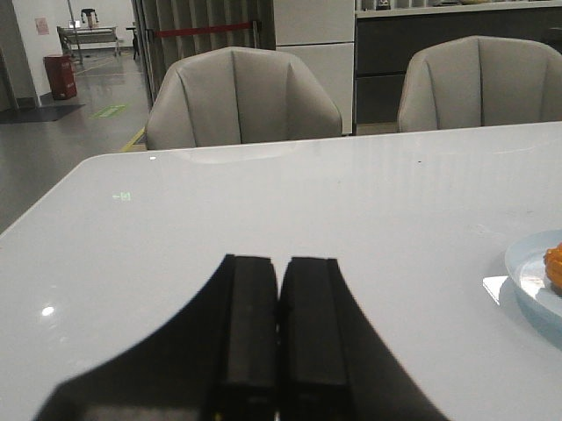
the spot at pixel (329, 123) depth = 108.1 centimeters
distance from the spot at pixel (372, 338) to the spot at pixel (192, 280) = 39.0 centimeters
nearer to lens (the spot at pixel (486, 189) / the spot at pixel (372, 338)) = the spot at pixel (372, 338)
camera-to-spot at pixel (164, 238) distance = 54.0 centimeters
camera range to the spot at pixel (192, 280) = 45.1 centimeters
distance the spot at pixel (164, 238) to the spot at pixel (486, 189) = 45.6 centimeters
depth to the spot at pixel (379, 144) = 85.3 centimeters
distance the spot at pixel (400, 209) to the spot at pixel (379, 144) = 30.1 centimeters
